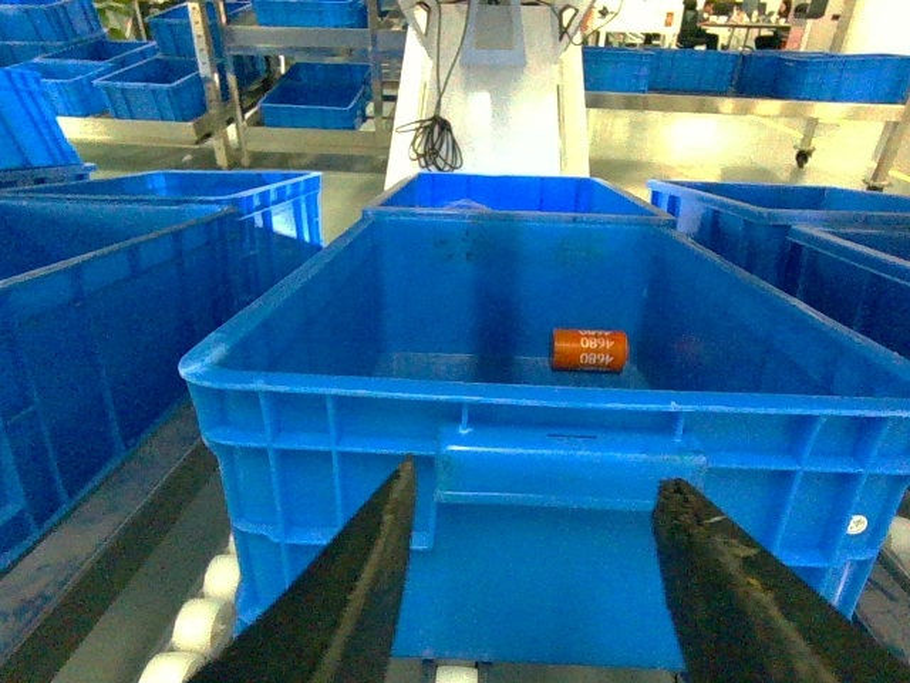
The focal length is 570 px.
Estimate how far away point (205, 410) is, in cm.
22.8
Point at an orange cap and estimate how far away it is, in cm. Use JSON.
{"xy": [589, 347], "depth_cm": 59.9}
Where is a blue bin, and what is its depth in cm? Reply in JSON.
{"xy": [469, 413], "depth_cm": 22.1}
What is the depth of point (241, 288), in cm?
68.7
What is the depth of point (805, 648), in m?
0.061
